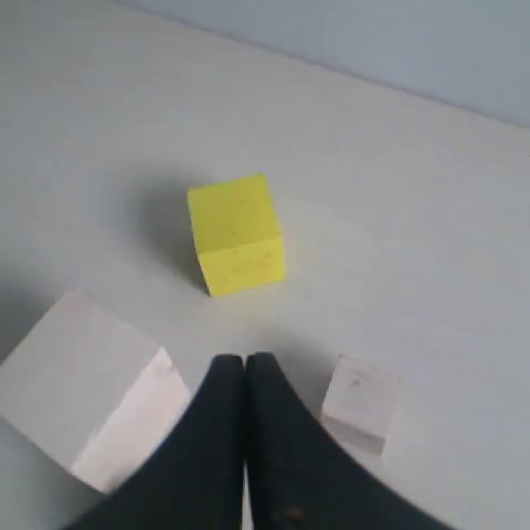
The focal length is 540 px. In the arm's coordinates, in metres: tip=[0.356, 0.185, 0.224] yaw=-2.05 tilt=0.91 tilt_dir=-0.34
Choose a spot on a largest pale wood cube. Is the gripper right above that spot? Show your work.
Largest pale wood cube: pixel (80, 381)
Spot straight below the gripper: (302, 509)
Error right in the image ~ -0.120 m
Error up in the image ~ 0.059 m
Image right, in the arm's axes = (cos(yaw), sin(yaw)) = (cos(-2.05), sin(-2.05)) = (-0.461, -0.887)
Image up, in the arm's axes = (-sin(yaw), cos(yaw)) = (0.887, -0.461)
Move = error right * image right + error up * image up = -0.120 * (-0.461, -0.887) + 0.059 * (0.887, -0.461) = (0.108, 0.079) m
Target = tip + move = (0.356, 0.185) + (0.108, 0.079) = (0.464, 0.264) m
Length of the move = sqrt(0.108**2 + 0.079**2) = 0.134 m
Lined up (within 0.02 m)? 0.134 >= 0.02, so no
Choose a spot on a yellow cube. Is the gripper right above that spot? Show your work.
Yellow cube: pixel (236, 232)
Spot straight below the gripper: (302, 509)
Error right in the image ~ -0.034 m
Error up in the image ~ 0.167 m
Image right, in the arm's axes = (cos(yaw), sin(yaw)) = (cos(-2.05), sin(-2.05)) = (-0.461, -0.887)
Image up, in the arm's axes = (-sin(yaw), cos(yaw)) = (0.887, -0.461)
Move = error right * image right + error up * image up = -0.034 * (-0.461, -0.887) + 0.167 * (0.887, -0.461) = (0.164, -0.047) m
Target = tip + move = (0.356, 0.185) + (0.164, -0.047) = (0.520, 0.138) m
Length of the move = sqrt(0.164**2 + (-0.047)**2) = 0.171 m
Lined up (within 0.02 m)? 0.171 >= 0.02, so no
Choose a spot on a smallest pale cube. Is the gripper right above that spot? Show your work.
Smallest pale cube: pixel (361, 403)
Spot straight below the gripper: (302, 509)
Error right in the image ~ 0.041 m
Error up in the image ~ 0.054 m
Image right, in the arm's axes = (cos(yaw), sin(yaw)) = (cos(-2.05), sin(-2.05)) = (-0.461, -0.887)
Image up, in the arm's axes = (-sin(yaw), cos(yaw)) = (0.887, -0.461)
Move = error right * image right + error up * image up = 0.041 * (-0.461, -0.887) + 0.054 * (0.887, -0.461) = (0.029, -0.061) m
Target = tip + move = (0.356, 0.185) + (0.029, -0.061) = (0.385, 0.124) m
Length of the move = sqrt(0.029**2 + (-0.061)**2) = 0.068 m
Lined up (within 0.02 m)? 0.068 >= 0.02, so no
